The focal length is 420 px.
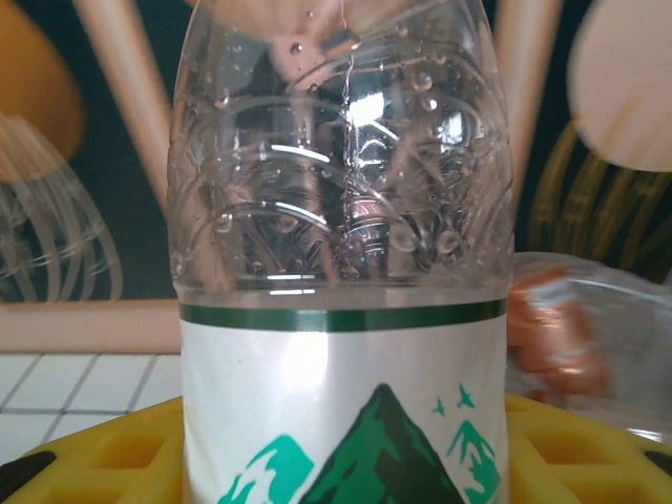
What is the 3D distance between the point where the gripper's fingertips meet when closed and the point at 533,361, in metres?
0.218

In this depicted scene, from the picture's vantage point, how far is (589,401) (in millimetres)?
262

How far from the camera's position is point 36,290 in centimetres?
57.9

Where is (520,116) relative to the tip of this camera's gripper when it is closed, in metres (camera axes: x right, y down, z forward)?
(0.173, -0.167, 0.297)

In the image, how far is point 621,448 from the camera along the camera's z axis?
6.3cm

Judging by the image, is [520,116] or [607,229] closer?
[520,116]

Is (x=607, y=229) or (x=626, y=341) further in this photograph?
(x=607, y=229)

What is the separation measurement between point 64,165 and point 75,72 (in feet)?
0.359

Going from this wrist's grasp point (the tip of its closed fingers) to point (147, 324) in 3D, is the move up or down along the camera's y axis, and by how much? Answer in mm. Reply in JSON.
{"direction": "down", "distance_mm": 67}

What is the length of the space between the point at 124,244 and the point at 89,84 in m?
0.196

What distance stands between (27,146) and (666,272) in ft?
2.448

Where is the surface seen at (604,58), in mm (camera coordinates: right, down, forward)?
(231, -171, 354)

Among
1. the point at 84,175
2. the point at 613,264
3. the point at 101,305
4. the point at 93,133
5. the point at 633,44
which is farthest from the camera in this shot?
the point at 101,305

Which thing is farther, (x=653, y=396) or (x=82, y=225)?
(x=82, y=225)

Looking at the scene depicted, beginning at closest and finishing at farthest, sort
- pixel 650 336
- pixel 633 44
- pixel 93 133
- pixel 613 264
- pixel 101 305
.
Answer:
pixel 650 336 < pixel 633 44 < pixel 93 133 < pixel 613 264 < pixel 101 305

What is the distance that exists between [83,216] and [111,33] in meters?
0.225

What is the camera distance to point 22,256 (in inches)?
21.23

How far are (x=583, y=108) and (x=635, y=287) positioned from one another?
184mm

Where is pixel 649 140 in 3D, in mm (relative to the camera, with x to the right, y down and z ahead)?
(304, -113, 398)

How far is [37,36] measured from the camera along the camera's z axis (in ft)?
1.199

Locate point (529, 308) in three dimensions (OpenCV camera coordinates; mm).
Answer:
(124, 33, 263)

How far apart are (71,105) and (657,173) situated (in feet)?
1.947

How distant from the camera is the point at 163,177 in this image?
0.453 m

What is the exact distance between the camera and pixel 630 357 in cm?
29.1

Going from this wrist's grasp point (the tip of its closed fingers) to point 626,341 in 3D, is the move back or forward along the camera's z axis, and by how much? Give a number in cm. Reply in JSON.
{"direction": "forward", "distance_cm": 19.6}

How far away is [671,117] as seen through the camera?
0.383 m

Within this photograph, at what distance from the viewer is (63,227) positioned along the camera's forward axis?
50.3 centimetres
